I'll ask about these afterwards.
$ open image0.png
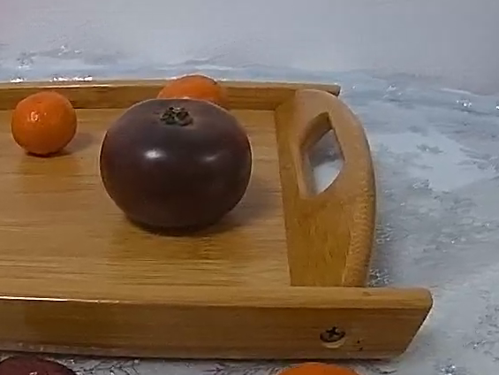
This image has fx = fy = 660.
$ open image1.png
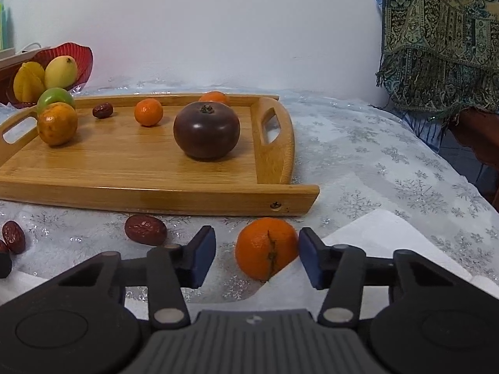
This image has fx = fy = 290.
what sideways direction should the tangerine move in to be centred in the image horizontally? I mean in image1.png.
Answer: right
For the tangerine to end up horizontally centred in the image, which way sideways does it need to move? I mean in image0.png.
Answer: right
